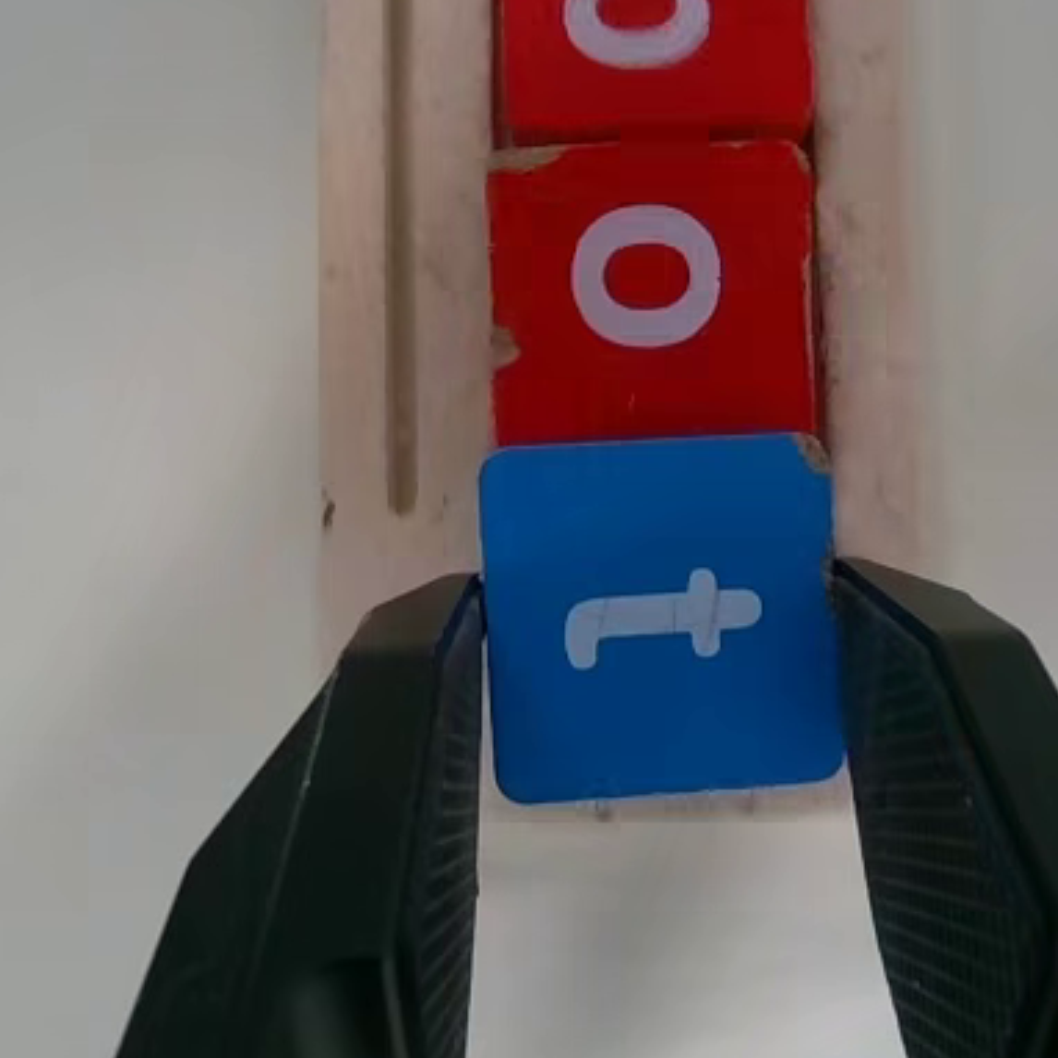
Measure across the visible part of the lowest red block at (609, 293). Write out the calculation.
Physical size ≈ 3.1 cm
Edges: (494, 296), (806, 288)
Size in pixels = √((806 − 494)² + (296 − 288)²) = 312 px
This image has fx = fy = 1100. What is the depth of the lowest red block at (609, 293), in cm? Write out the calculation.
Distance = focal length × physical size / size in pixels = 1100 × 3.1 / 312 = 10.9 cm
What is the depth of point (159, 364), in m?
0.13
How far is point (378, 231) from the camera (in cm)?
12.1
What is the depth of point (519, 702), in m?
0.10
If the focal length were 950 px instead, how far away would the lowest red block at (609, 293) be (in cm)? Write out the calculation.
Distance = focal length × physical size / size in pixels = 950 × 3.1 / 312 = 9.4 cm
